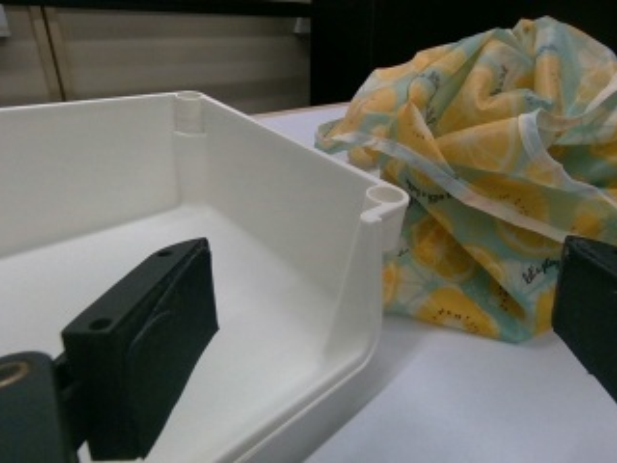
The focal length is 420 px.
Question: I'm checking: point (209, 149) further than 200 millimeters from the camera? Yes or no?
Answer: yes

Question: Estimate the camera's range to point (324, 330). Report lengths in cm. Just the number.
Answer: 22.5

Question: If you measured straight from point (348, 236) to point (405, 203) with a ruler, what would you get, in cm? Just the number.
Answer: 4.6

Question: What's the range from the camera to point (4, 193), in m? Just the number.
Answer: 0.247

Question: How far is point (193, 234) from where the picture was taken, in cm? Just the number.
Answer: 29.1

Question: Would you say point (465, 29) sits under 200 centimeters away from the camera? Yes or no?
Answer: yes

